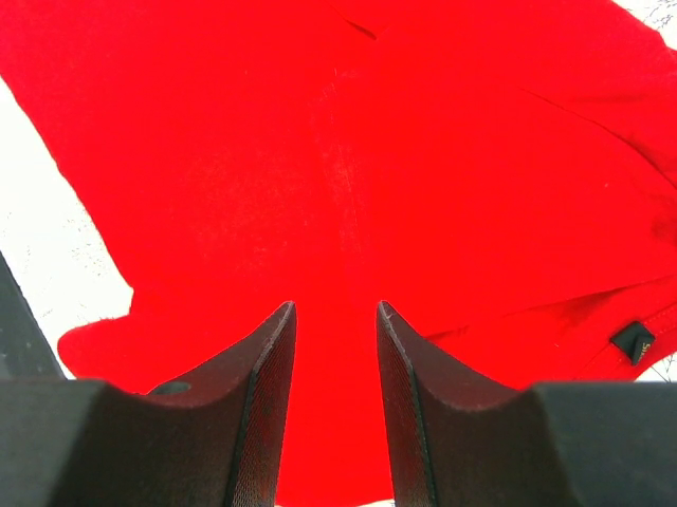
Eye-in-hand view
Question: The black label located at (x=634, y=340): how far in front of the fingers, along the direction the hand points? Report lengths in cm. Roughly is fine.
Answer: 2 cm

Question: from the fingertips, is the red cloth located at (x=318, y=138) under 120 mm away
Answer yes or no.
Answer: no

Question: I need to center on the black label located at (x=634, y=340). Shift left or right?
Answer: right

